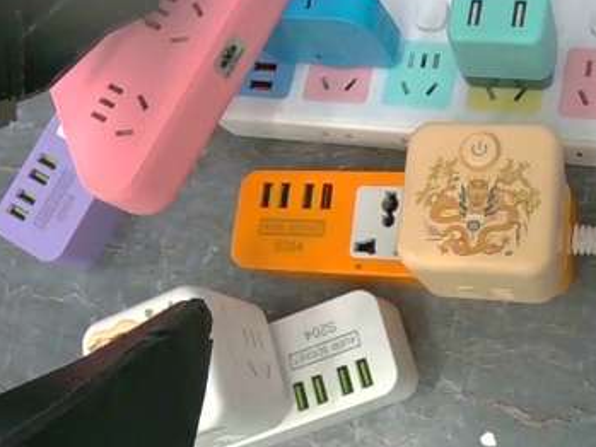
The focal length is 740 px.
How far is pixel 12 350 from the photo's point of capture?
44.2cm

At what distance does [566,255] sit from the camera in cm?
28.1

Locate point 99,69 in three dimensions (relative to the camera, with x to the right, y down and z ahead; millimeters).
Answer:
(-76, -61, 307)

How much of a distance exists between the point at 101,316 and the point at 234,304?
0.134 meters

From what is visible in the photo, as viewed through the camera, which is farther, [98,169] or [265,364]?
[265,364]

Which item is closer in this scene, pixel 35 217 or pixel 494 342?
pixel 494 342

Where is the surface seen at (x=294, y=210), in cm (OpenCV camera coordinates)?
(0.0, -0.6, 35.3)

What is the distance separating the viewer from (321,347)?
33.0 centimetres

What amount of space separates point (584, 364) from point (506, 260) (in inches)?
3.83

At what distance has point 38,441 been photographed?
3.45 inches

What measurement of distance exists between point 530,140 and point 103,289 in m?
0.263

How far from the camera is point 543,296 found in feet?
0.903

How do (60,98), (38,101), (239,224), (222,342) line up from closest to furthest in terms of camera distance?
(222,342), (60,98), (239,224), (38,101)

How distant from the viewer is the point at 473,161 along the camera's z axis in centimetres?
25.7

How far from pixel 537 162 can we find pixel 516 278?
4.2 centimetres

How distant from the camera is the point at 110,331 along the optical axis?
0.997ft

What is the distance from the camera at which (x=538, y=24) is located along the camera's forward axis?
0.280 meters

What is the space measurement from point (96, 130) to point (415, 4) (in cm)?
16.2

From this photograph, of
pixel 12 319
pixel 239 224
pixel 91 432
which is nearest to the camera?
pixel 91 432

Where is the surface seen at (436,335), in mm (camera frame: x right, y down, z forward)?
(65, 53, 340)

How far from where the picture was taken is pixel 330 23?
0.313m

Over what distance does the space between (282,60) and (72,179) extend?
5.14 inches
